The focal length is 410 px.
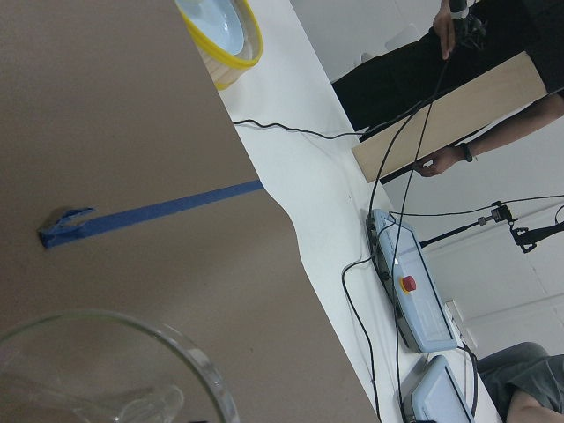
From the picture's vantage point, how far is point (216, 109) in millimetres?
397

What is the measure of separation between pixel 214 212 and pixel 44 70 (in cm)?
15.1

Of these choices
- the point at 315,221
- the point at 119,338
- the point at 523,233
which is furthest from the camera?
the point at 523,233

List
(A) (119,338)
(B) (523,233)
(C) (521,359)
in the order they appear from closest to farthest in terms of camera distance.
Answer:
(A) (119,338) < (B) (523,233) < (C) (521,359)

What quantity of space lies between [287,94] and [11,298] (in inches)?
28.14

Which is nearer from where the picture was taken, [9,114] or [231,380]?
[9,114]

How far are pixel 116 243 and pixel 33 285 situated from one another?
0.180 feet

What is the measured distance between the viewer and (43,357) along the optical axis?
19.4 centimetres

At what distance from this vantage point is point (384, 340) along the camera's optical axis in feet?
2.362

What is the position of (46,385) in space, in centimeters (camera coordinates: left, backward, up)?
(11.0, -19.1, -8.0)

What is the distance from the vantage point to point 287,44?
0.957 meters

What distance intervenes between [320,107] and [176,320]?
2.544 ft

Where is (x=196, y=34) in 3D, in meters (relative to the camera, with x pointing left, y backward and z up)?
(0.101, -0.485, 0.212)

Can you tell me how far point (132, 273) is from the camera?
25.0cm

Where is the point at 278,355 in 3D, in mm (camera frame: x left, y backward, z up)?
(3, -322, -111)

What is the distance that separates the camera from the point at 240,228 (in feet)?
1.149

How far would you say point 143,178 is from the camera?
28.9 cm

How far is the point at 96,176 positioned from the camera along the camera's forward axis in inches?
10.20

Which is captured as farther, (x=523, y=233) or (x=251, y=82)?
(x=523, y=233)

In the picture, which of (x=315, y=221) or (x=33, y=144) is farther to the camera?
(x=315, y=221)

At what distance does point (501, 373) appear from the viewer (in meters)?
1.219

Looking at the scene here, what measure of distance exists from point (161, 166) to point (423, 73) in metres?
1.181
